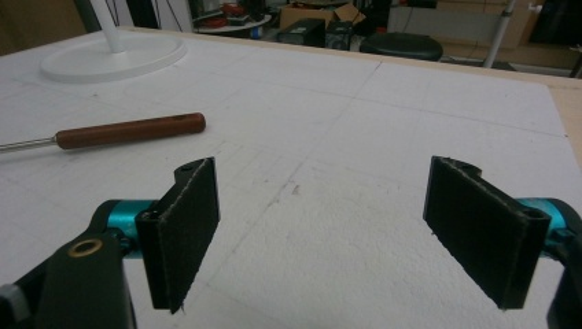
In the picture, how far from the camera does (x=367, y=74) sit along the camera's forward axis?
1.272 feet

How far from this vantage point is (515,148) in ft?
0.82

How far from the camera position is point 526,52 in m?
2.09

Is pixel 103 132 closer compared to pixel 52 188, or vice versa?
pixel 52 188

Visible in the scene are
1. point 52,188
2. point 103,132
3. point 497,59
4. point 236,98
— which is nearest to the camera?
point 52,188

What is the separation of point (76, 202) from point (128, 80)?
0.797 feet

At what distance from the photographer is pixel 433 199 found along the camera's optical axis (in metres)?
0.10

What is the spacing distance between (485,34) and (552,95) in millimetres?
1674

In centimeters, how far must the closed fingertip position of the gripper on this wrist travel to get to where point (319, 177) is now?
11.8

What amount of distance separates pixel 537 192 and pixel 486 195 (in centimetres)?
18.5

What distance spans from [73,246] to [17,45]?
2051mm

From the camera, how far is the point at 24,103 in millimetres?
355

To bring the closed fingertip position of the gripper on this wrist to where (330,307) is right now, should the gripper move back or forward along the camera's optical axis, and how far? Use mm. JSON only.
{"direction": "forward", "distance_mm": 37}

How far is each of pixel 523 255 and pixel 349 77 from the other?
1.139ft

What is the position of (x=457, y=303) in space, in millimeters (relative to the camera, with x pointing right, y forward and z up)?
(84, 149, -71)

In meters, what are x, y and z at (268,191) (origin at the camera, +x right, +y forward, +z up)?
(-0.016, 0.219, -0.020)

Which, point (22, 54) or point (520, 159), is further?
point (22, 54)

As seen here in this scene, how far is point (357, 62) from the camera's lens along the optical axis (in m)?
0.42

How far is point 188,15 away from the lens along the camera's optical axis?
8.210 feet

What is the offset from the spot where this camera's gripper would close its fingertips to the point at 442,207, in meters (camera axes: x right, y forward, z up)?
(0.039, -0.019, -0.007)

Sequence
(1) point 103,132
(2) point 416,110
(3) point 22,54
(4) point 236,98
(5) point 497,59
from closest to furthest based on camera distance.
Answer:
(1) point 103,132
(2) point 416,110
(4) point 236,98
(3) point 22,54
(5) point 497,59

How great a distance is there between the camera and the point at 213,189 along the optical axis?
0.323 feet

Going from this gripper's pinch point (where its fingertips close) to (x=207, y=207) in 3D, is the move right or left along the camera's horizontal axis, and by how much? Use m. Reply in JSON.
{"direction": "left", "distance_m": 0.035}

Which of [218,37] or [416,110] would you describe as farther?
[218,37]

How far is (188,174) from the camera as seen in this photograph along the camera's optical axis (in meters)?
0.09

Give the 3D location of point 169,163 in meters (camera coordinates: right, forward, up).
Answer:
(-0.101, 0.249, 0.000)

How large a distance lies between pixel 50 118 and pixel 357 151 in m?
0.33
